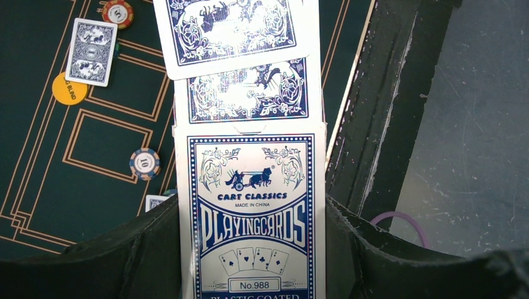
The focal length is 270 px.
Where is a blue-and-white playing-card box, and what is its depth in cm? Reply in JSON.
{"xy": [250, 180], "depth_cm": 11.4}
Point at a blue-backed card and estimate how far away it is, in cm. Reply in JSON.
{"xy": [92, 43], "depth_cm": 36.8}
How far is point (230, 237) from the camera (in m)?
0.083
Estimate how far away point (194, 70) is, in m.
0.114
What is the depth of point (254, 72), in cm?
11.5
